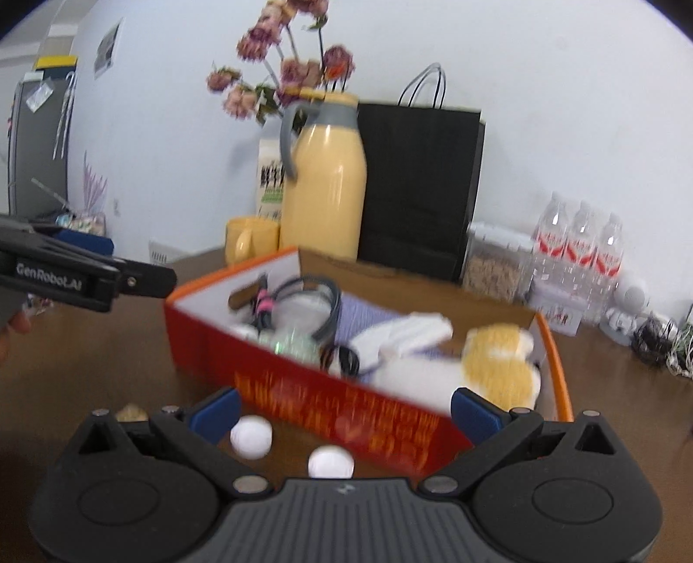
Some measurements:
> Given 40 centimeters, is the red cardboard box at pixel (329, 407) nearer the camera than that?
Yep.
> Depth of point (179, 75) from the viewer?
The picture puts point (179, 75) at a depth of 93.5 centimeters.
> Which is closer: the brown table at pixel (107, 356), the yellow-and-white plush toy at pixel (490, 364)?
Looking at the brown table at pixel (107, 356) and the yellow-and-white plush toy at pixel (490, 364), the camera sits closer to the yellow-and-white plush toy.
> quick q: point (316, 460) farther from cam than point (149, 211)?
Nope.
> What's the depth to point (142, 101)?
The camera is separated from point (142, 101) by 107.1 centimeters.
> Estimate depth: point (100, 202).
The depth at point (100, 202) is 144.3 centimeters.
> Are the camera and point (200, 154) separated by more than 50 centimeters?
Yep.
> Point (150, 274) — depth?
The depth of point (150, 274) is 15.9 centimeters.
